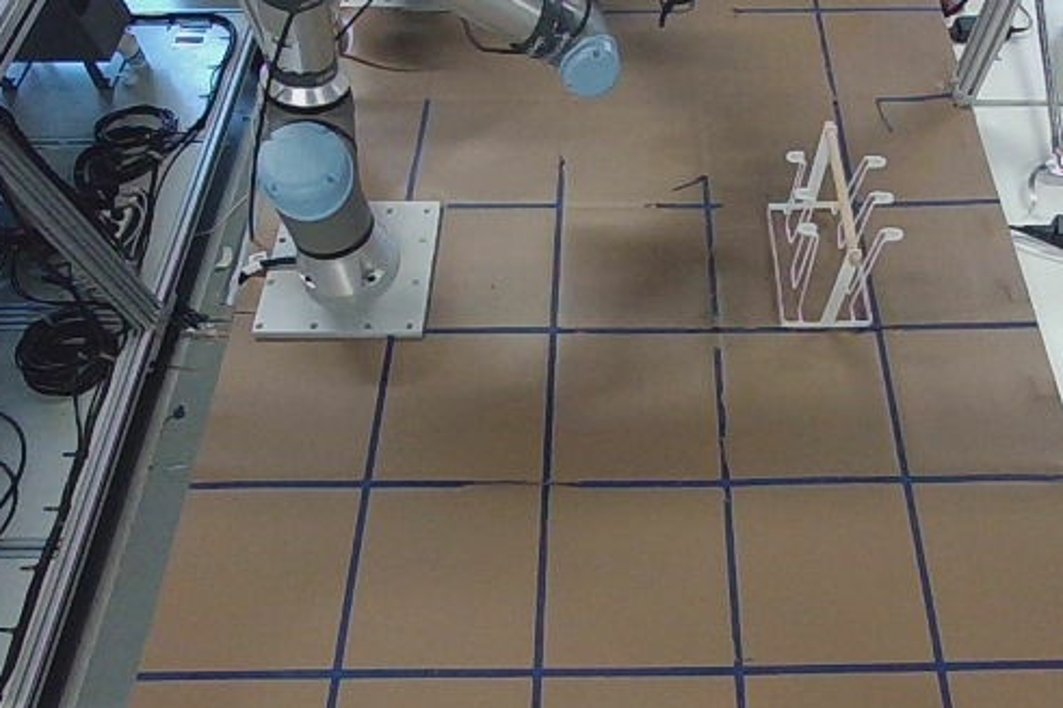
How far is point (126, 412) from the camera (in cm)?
187.9
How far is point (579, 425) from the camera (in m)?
1.10
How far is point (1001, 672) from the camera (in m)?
0.94
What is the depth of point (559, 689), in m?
0.94
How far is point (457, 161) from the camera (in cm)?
134.6
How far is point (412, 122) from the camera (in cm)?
139.6
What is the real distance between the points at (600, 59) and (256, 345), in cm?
64.9
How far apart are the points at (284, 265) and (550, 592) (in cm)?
65.2
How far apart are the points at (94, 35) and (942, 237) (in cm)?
233.4
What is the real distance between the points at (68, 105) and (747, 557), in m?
2.46
